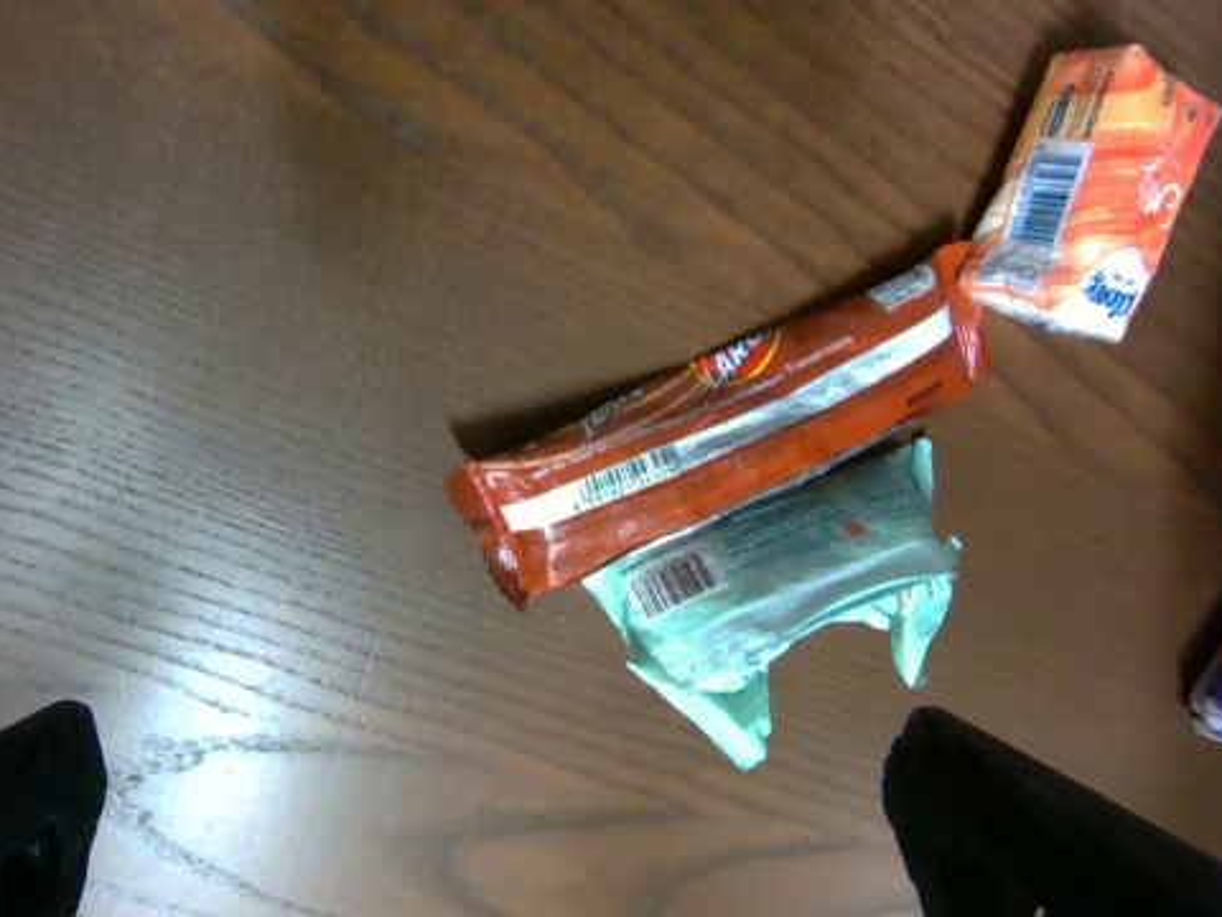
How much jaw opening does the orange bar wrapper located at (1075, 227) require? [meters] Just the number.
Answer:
0.048
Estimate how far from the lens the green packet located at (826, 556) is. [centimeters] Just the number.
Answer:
24.4
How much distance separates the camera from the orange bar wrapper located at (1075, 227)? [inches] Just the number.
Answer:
9.1
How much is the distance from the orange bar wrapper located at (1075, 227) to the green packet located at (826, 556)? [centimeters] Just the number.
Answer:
11.6
